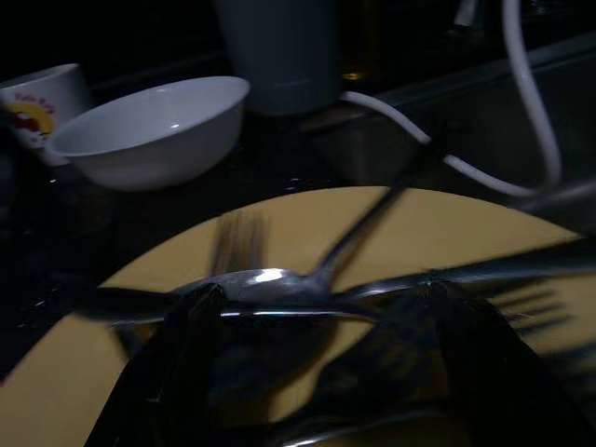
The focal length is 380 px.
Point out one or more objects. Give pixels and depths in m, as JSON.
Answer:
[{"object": "spoon", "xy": [264, 285], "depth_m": 0.142}]

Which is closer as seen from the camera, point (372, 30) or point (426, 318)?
point (426, 318)

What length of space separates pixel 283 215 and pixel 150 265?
6.5 centimetres

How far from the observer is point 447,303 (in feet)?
0.321

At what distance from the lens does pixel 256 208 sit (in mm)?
185

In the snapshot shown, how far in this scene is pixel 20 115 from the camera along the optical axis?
32.8cm

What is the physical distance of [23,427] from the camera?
0.385 feet

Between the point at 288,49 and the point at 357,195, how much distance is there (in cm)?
20.5

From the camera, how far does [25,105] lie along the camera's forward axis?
12.74 inches

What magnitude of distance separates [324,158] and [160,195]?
120mm

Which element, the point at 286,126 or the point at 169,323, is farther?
the point at 286,126

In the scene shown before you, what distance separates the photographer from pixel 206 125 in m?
0.242

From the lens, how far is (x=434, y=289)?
0.353 feet

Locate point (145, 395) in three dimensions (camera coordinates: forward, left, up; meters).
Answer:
(0.067, 0.028, -0.031)

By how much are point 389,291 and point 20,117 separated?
0.365 metres

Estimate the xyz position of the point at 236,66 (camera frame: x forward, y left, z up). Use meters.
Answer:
(0.351, 0.061, 0.149)

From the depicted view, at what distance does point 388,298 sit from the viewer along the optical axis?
126 millimetres
